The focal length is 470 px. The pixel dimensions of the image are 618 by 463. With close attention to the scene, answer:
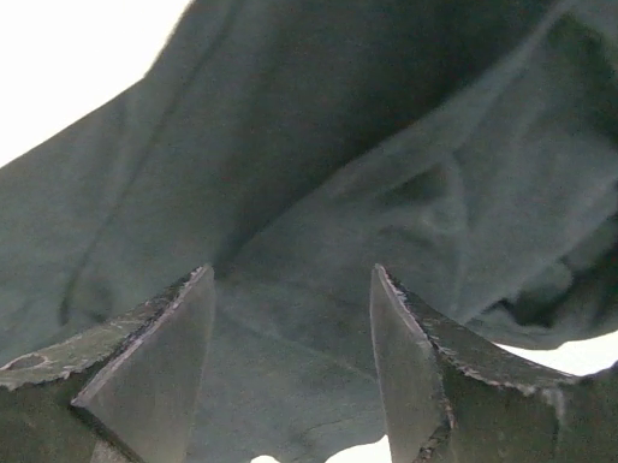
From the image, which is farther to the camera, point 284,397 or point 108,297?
point 284,397

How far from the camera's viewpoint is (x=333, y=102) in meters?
0.159

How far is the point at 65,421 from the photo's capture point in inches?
2.45

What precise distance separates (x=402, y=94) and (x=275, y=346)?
0.103 metres

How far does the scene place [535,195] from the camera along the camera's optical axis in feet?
0.631

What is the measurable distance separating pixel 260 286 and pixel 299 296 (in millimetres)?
15

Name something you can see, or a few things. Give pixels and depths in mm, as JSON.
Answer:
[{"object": "dark cloth", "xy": [394, 117], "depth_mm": 168}]

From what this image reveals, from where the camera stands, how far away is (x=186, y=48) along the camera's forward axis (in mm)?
147

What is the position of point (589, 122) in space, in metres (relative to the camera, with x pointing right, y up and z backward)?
(0.113, 0.044, -0.188)

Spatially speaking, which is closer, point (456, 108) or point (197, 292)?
point (197, 292)

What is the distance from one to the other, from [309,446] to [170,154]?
0.133 m

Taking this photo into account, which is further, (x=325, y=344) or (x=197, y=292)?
(x=325, y=344)

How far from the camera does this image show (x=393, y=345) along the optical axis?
0.367ft

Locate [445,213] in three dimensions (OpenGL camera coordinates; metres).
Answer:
(0.053, 0.007, -0.183)

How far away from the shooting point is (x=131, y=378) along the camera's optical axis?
0.085 metres

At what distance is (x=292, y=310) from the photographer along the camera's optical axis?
17.6 cm

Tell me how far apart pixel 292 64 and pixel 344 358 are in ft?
0.369

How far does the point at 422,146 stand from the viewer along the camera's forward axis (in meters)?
0.172
